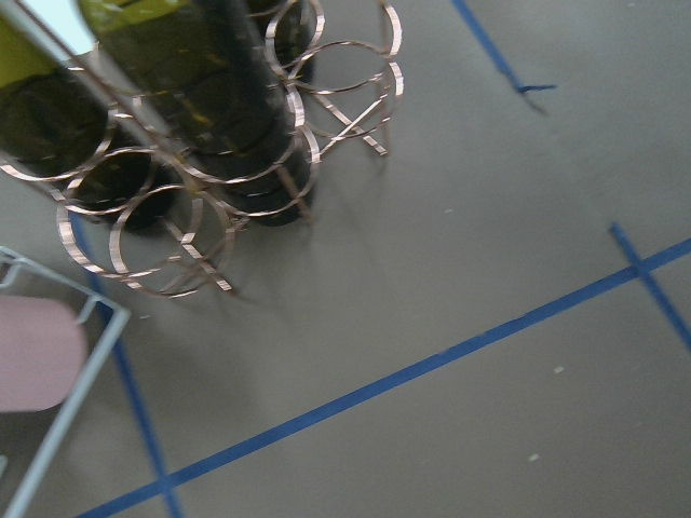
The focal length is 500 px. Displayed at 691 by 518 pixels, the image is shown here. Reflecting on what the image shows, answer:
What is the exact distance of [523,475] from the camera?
0.379 m

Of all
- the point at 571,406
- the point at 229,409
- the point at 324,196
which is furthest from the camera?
the point at 324,196

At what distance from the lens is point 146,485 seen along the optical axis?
0.408 m

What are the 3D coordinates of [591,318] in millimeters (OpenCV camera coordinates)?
(193, 45, 395)

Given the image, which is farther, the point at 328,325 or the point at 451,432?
the point at 328,325

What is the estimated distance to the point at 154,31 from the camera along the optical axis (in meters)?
0.231

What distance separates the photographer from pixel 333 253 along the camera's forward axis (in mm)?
431

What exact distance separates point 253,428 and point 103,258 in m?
0.203

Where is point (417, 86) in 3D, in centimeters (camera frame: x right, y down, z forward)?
(6.4, -15.8, 45.3)

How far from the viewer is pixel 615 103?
0.429 meters

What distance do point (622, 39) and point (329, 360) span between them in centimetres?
37.9

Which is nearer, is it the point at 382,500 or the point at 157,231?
the point at 382,500

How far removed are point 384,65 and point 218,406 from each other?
0.331 meters

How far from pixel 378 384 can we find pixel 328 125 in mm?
232

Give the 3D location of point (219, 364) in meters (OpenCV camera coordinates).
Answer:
(-0.106, 0.086, 0.422)

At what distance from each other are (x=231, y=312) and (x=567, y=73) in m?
0.359

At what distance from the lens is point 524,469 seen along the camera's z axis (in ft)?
1.246

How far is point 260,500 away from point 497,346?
0.223 meters

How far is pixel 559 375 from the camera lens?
389 mm

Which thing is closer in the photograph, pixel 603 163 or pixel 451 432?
pixel 451 432

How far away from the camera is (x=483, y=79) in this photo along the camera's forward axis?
0.448 meters

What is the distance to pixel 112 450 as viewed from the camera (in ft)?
1.366

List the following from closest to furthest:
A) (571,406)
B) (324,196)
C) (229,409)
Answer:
(571,406), (229,409), (324,196)
